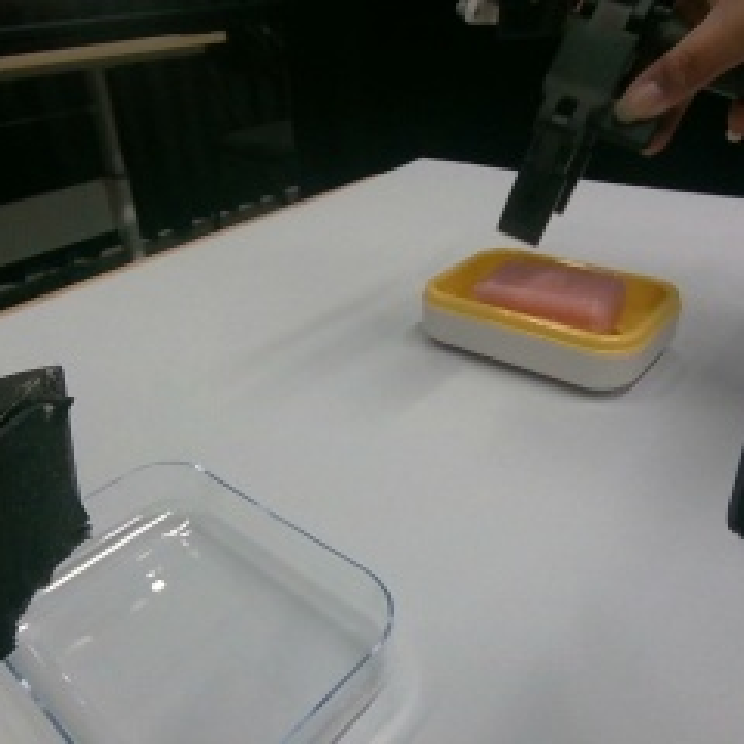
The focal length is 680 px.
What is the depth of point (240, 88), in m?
2.303
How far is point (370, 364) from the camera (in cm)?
39.9
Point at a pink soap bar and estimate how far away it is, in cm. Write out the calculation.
Location: (571, 296)
Edge pixels: (483, 279), (620, 306)
Size in pixels = sqrt((620 - 483)^2 + (306 - 279)^2) = 140 px
True size ≈ 7.5 cm
Depth = focal length * true size / size in pixels = 680 * 7.5 / 140 = 36.4 cm
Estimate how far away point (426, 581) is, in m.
0.253
